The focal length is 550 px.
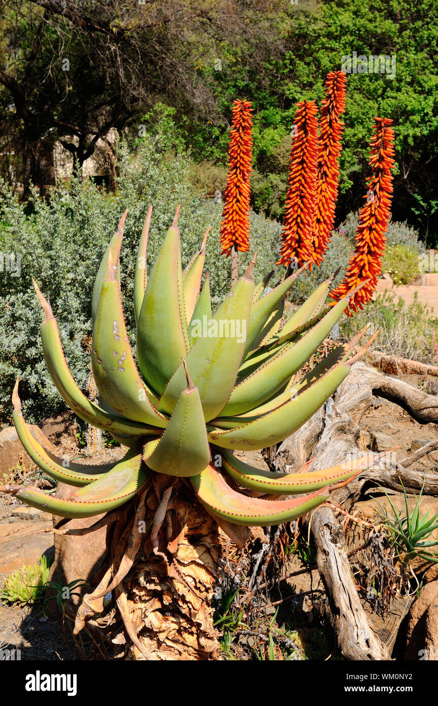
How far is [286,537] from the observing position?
10.2 ft

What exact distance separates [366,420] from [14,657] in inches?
164

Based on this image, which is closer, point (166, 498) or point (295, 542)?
point (166, 498)

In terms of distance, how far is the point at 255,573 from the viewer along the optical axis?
284 cm

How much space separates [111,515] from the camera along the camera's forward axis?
6.17ft

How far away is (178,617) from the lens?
75.0 inches

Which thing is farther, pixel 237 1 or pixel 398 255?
pixel 237 1

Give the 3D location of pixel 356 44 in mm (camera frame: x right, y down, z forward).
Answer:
(4667, -10500, 18750)

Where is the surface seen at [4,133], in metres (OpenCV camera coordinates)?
(-6.69, -6.86, 17.20)

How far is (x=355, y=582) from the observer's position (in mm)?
2906

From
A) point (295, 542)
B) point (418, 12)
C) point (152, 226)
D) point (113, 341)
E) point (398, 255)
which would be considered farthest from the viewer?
point (418, 12)

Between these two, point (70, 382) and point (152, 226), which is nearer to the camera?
point (70, 382)

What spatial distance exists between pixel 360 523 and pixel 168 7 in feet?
48.1

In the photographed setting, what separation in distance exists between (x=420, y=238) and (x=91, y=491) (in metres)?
20.1

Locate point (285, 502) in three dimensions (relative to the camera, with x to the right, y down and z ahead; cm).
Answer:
(20, 45, 165)

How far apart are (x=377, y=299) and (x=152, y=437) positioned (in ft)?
23.0

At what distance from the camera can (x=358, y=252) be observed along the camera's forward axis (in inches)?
129

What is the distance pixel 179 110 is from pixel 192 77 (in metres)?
2.26

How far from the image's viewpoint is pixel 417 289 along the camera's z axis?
11961 mm

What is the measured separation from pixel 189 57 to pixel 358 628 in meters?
16.0

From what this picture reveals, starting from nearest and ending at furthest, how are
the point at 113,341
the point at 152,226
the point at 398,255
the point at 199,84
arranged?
the point at 113,341, the point at 152,226, the point at 398,255, the point at 199,84

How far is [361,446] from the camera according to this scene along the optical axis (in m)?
4.09

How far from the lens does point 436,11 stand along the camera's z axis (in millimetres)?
18562
